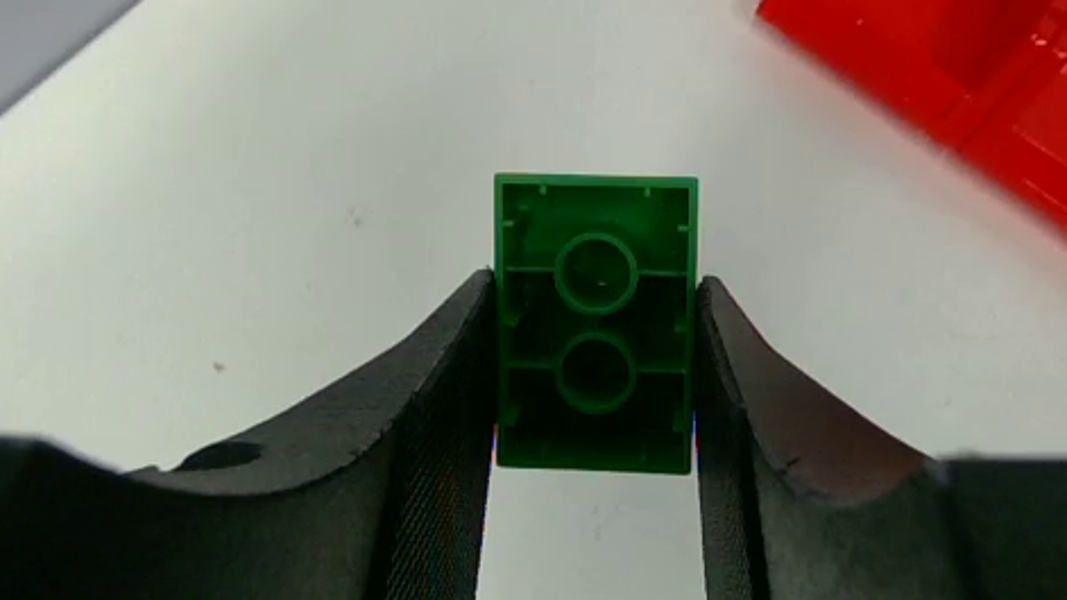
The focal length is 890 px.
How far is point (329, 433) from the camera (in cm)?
8.1
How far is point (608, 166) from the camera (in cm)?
42.3
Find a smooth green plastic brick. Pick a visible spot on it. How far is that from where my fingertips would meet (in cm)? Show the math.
Where the fingertips would meet: at (598, 290), depth ≈ 14.9 cm
Smooth green plastic brick: at (594, 247), depth ≈ 13.8 cm
Forward = object depth − fingertip depth = 13.8 − 14.9 = -1.1 cm
Right of the fingertips ≈ 0.0 cm
Down from the fingertips ≈ -0.8 cm
Straight-line distance = √(forward² + right² + down²) = √((-1.1)² + 0.0² + (-0.8)²) = 1.4 cm
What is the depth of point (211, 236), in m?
0.378
